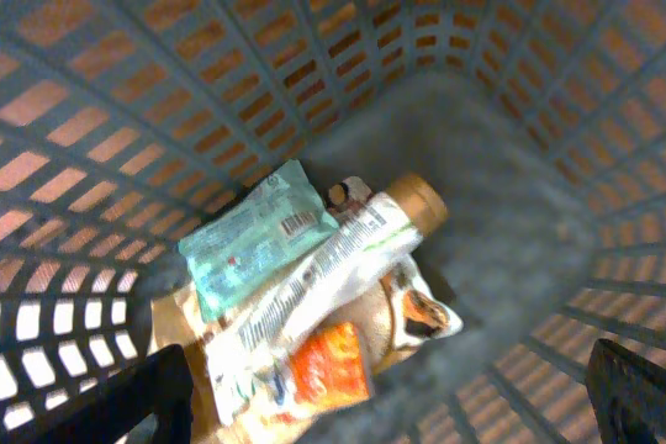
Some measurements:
L/R of the teal packet located at 280,222 w.r.t. gripper: Left.
forward distance from the jaw tips along the gripper's axis to the teal packet located at 280,222: 20 centimetres.
